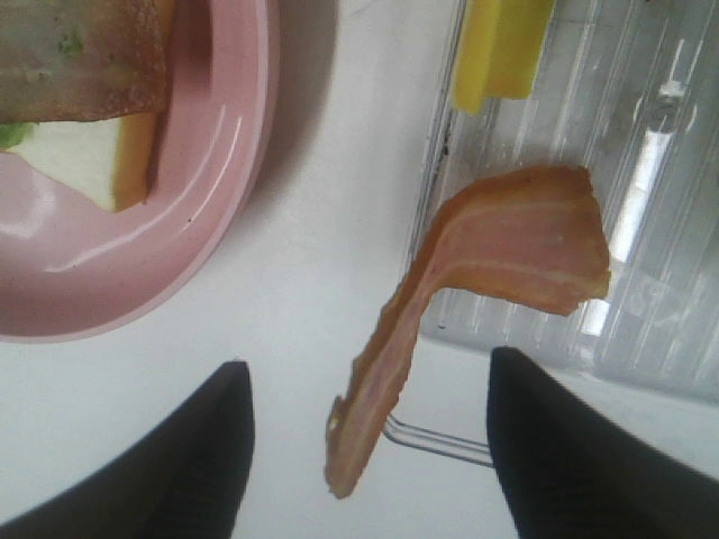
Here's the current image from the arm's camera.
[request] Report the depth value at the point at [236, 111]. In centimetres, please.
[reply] Depth: 17.7 centimetres.
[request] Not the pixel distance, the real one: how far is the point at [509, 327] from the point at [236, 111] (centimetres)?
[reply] They're about 11.9 centimetres apart.
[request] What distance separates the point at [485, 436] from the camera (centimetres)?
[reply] About 21.8 centimetres from the camera.
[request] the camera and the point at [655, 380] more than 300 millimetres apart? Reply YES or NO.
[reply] NO
